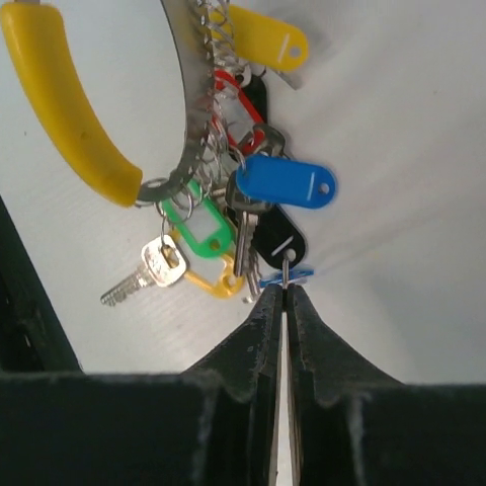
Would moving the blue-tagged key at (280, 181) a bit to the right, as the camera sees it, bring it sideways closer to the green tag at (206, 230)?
no
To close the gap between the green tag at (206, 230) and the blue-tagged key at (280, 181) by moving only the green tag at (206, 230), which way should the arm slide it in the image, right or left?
right
